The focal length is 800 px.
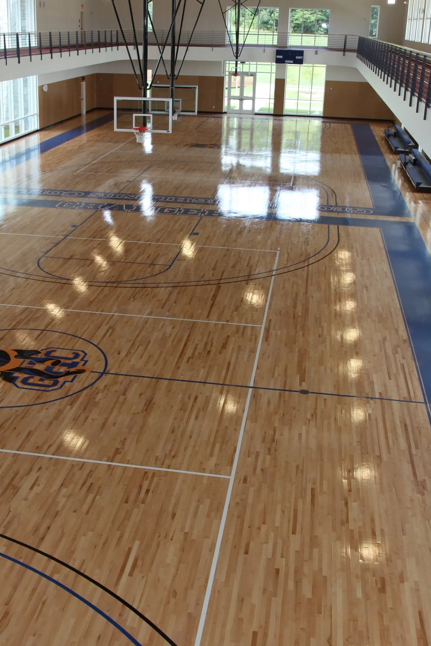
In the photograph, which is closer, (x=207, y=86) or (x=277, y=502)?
(x=277, y=502)

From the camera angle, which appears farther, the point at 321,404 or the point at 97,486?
the point at 321,404

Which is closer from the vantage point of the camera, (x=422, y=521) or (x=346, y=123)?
(x=422, y=521)

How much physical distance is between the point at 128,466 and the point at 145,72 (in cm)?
1057

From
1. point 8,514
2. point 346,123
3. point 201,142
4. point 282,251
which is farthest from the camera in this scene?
point 346,123

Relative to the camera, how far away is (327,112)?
135 ft

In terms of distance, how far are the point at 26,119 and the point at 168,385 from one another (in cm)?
2500

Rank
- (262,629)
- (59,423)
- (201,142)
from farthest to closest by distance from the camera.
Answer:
(201,142) → (59,423) → (262,629)

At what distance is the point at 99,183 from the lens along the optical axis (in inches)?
939

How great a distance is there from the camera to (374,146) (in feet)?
107

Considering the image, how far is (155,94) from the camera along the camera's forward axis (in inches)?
1612

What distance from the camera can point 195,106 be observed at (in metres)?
31.3

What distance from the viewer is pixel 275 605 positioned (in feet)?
23.0

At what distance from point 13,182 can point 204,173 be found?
6.15 m

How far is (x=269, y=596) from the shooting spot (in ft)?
23.4

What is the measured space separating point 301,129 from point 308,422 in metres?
28.4

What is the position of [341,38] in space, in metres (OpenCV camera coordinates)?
(6.23, -14.14, 40.18)

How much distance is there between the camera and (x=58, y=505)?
27.1 ft

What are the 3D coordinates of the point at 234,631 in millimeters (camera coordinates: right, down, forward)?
(150, 2558, 6692)

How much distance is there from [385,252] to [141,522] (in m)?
11.2

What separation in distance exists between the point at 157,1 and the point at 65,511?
37918 mm

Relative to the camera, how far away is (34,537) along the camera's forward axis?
773 centimetres

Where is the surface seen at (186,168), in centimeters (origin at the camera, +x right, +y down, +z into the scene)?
(-99, -516, 2666)
